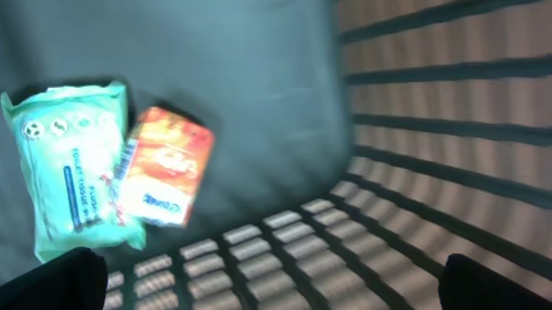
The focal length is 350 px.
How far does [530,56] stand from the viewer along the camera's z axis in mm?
171

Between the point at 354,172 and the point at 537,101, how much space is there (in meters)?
0.16

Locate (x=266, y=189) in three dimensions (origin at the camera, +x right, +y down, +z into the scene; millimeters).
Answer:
(-9, 30, 316)

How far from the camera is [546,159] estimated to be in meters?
0.18

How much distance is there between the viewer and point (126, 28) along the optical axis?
258 millimetres

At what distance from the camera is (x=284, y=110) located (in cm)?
31.3

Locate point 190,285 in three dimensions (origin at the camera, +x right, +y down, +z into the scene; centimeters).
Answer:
(-5.9, 9.0, 24.4)

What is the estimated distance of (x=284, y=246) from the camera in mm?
264

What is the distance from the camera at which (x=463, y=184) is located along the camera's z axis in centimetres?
22.6

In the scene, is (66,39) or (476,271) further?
(66,39)

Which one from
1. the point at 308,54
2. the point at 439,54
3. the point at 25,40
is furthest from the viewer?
the point at 308,54

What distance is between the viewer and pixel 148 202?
24.6 centimetres

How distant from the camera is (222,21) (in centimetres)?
28.1

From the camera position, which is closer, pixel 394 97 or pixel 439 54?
pixel 439 54

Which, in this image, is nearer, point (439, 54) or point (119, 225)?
point (439, 54)

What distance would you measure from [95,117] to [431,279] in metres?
0.24

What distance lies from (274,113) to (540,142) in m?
0.19

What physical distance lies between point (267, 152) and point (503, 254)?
0.19 meters

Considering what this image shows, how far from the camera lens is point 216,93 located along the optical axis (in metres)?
0.29

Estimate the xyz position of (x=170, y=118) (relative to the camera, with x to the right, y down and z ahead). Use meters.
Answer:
(-0.077, -0.026, 0.255)

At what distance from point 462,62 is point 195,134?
182 mm

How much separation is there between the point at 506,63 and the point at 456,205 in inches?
3.65

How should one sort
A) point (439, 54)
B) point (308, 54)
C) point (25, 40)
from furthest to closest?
1. point (308, 54)
2. point (25, 40)
3. point (439, 54)
